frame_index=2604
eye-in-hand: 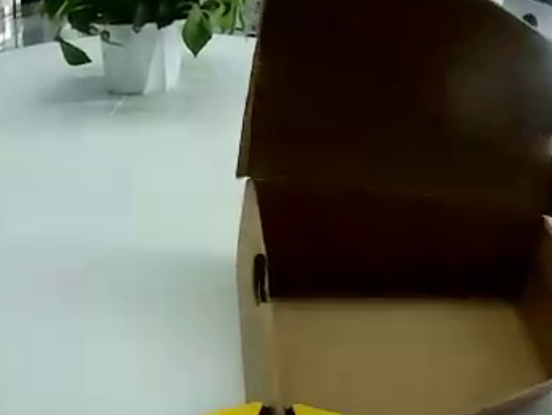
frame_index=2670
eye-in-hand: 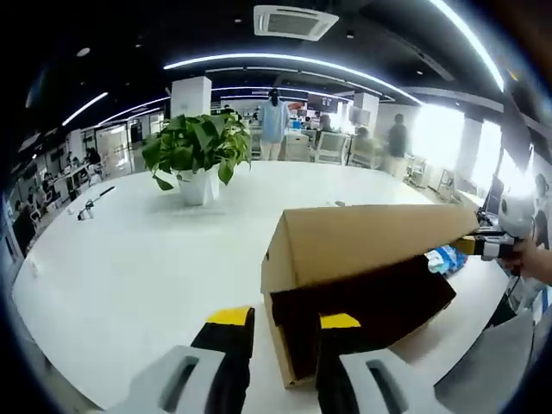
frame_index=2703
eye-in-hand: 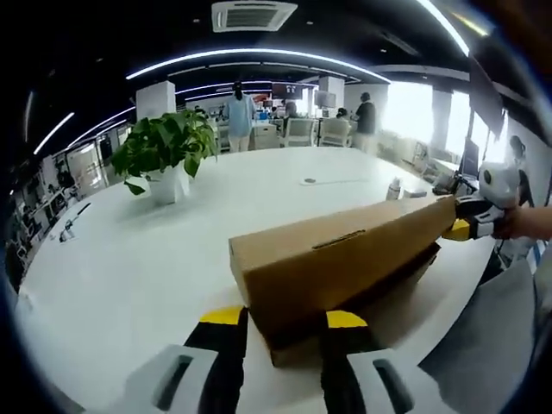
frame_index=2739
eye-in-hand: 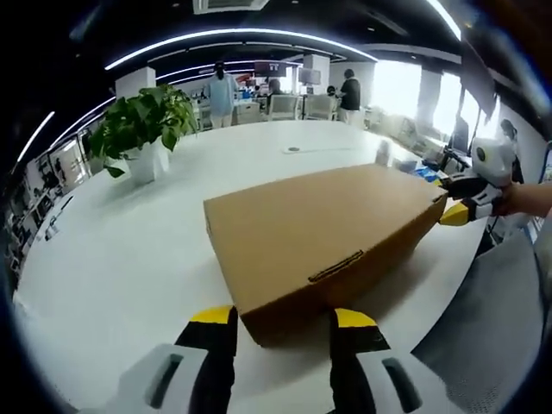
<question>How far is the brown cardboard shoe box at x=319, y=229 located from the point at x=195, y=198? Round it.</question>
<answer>Roughly 0.33 meters</answer>
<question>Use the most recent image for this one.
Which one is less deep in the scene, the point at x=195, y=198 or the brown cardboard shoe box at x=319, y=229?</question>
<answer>The brown cardboard shoe box at x=319, y=229</answer>
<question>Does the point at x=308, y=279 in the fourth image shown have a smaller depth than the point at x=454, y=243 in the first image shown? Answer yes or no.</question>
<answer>Yes</answer>
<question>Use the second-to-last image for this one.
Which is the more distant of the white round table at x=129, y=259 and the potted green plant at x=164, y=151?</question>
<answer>The potted green plant</answer>
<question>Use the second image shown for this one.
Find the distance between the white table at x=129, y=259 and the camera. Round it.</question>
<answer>Roughly 0.32 meters</answer>
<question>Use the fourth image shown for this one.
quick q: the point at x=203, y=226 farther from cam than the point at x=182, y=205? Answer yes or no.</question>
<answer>No</answer>
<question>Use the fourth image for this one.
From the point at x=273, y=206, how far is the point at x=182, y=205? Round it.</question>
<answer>Roughly 0.29 meters</answer>
